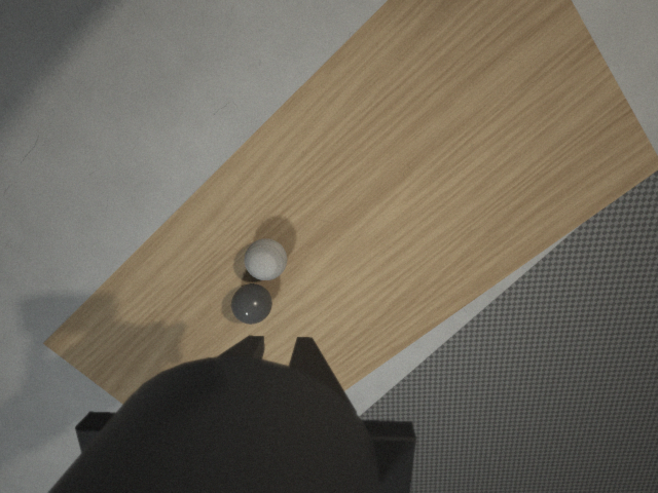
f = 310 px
Input: Tell me if the ball located at (265, 259) is nearer to the camera than 20 inches. Yes or no?
Output: yes
Input: Estimate how far from the lens the point at (545, 250) is.
Output: 13.3 inches
Input: I want to know how far the point at (265, 74) is from the ball located at (265, 259).
Output: 6.8 inches
Input: How far away does the point at (59, 448) sit from the point where this was shot?
Output: 16.8 inches
Input: Can you estimate how far the point at (93, 397) is from the point at (615, 338)?
Output: 67.0 inches
Input: Is the point at (265, 74) nearer the camera than the point at (622, 382), or is it the reverse?
Output: the point at (265, 74)
Input: Between the point at (93, 397) and the point at (637, 418), what's closest to the camera?
Output: the point at (93, 397)
Input: Can you tell how far the point at (615, 338) is from the camera?
Output: 49.9 inches
